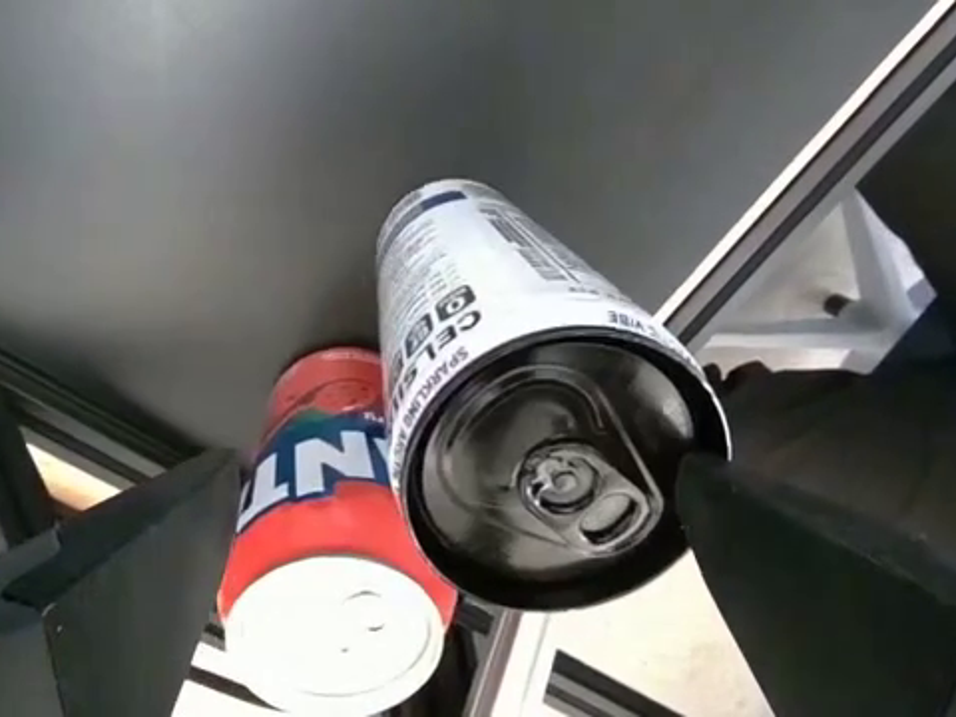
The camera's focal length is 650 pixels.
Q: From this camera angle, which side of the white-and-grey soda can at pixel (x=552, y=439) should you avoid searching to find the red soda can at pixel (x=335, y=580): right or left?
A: right
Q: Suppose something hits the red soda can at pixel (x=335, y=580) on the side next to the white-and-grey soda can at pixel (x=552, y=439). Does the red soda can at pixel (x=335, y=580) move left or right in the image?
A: left
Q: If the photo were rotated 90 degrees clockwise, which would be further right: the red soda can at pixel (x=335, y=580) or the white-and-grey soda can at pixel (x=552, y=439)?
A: the white-and-grey soda can
